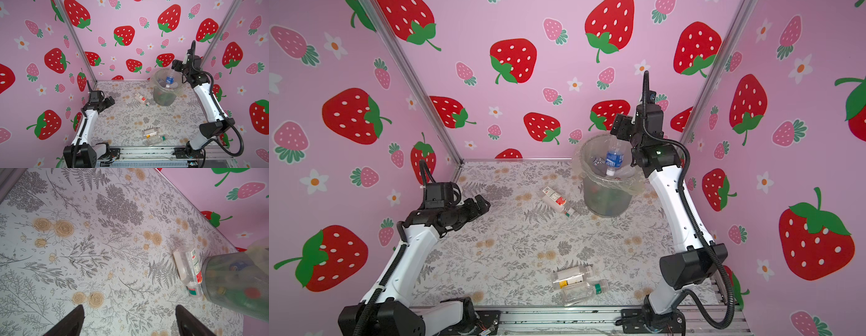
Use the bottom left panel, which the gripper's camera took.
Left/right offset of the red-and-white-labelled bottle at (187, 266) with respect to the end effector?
Right: 194 mm
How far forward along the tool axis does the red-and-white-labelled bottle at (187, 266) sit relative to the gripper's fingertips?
202 mm
